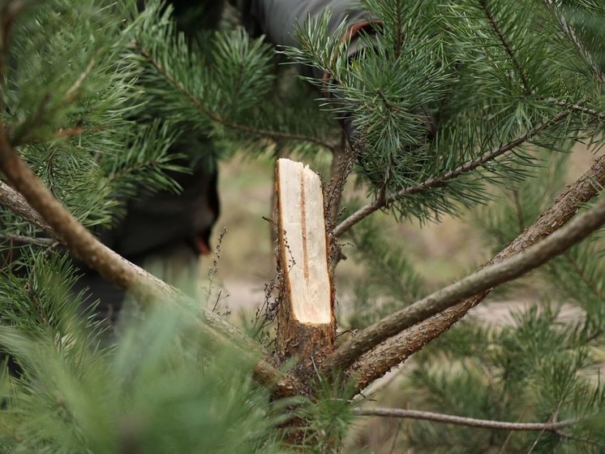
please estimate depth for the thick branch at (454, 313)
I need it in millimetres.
About 827 millimeters.
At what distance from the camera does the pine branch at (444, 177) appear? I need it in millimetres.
The camera is 889 millimeters from the pine branch at (444, 177).
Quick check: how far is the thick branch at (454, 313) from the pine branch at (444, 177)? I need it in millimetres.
Somewhere around 125 millimeters.
